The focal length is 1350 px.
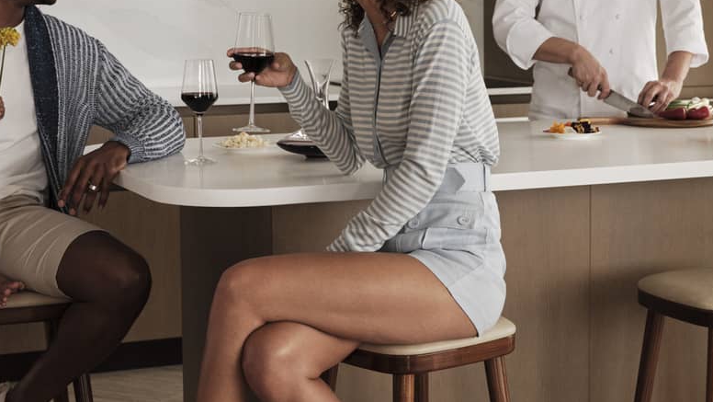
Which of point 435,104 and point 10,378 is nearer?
point 435,104

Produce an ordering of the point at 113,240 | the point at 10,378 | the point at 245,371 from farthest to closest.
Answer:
1. the point at 10,378
2. the point at 113,240
3. the point at 245,371

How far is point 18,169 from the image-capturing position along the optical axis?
9.74ft

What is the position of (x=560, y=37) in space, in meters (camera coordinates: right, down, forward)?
(0.58, -0.47, 3.84)

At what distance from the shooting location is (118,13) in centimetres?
491

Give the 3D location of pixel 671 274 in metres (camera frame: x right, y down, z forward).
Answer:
(0.67, 0.16, 2.86)

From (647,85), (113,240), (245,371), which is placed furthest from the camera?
(647,85)

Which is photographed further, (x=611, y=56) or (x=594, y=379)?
(x=611, y=56)

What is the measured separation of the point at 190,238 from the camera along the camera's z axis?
3134 mm

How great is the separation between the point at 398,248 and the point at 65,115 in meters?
0.90

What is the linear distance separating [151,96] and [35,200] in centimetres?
34

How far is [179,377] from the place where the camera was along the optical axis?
14.5 ft

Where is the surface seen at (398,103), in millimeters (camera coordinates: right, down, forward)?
(76, -177, 2453)

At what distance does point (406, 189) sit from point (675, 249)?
39.9 inches

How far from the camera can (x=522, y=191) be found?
9.72 ft

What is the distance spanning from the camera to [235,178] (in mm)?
2575

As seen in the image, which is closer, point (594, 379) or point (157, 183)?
point (157, 183)

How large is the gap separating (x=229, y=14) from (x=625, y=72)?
171cm

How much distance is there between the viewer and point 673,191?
311cm

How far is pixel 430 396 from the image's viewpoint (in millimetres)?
2962

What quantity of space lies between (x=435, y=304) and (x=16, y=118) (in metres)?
1.12

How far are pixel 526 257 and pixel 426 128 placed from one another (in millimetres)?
718

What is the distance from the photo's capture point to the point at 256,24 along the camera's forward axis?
2511 mm
